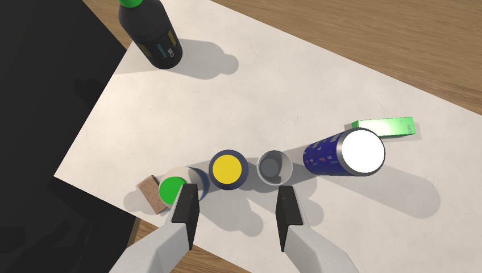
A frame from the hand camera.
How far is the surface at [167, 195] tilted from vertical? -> 90 deg
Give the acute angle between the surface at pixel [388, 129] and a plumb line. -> 90 deg
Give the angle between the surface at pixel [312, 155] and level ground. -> 90 deg
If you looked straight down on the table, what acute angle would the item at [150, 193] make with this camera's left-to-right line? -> 54 deg
